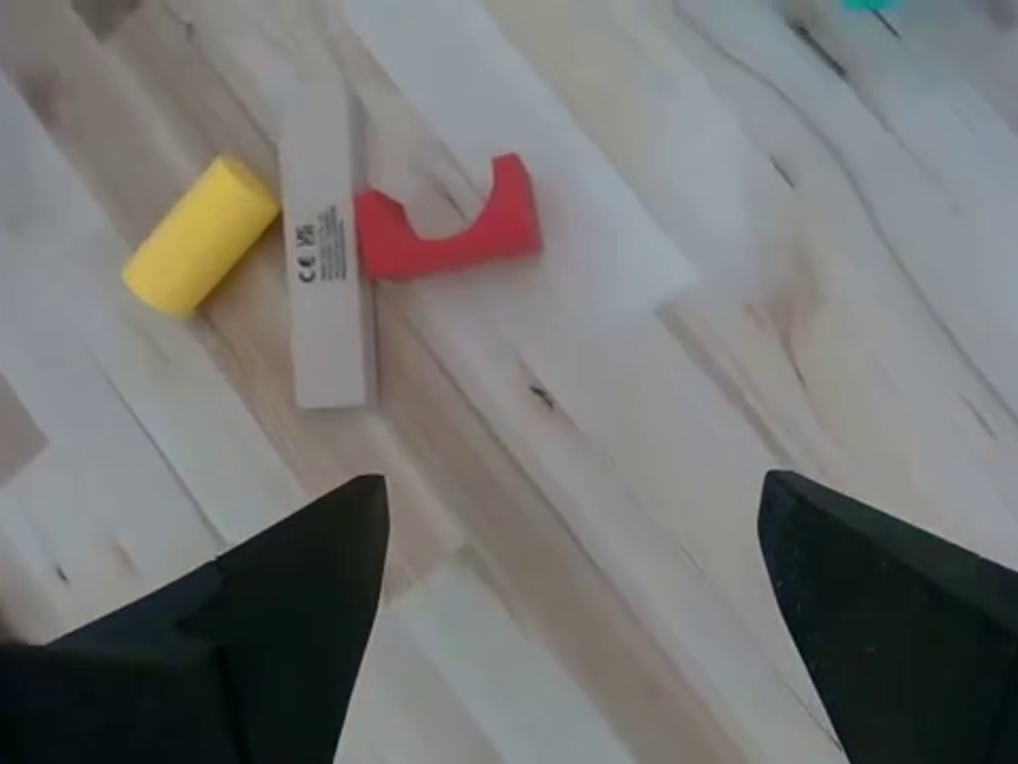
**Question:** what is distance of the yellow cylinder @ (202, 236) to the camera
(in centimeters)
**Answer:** 26.3 centimeters

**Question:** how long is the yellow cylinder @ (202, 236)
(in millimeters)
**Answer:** 67 millimeters

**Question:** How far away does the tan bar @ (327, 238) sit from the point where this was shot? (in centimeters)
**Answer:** 26.4 centimeters

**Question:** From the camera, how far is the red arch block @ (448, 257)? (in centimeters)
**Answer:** 24.5 centimeters

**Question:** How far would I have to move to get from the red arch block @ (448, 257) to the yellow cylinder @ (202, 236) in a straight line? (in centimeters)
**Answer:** 9.8 centimeters

